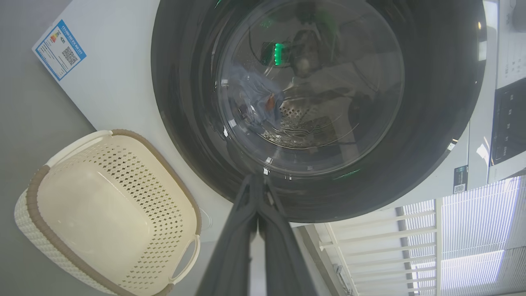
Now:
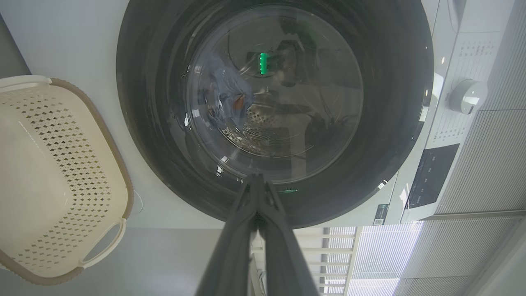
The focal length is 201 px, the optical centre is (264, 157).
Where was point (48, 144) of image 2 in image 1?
[124, 185]
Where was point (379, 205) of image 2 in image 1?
[456, 169]
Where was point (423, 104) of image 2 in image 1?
[479, 40]
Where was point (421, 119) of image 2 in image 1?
[480, 58]
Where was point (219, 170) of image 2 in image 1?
[265, 171]
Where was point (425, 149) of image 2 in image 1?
[497, 90]
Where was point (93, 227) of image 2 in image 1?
[174, 247]
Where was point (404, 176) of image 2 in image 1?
[477, 128]
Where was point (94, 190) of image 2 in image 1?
[168, 215]
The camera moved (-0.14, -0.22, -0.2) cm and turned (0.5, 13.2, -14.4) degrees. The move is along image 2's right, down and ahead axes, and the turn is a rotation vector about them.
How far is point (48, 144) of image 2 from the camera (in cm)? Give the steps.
Match in image 1: (124, 185)
Lens distortion: too large to triangulate
Depth by eye ≈ 38.1 cm
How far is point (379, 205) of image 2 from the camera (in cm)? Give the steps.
Match in image 1: (456, 169)
Lens distortion: too large to triangulate
Depth by eye ≈ 44.7 cm
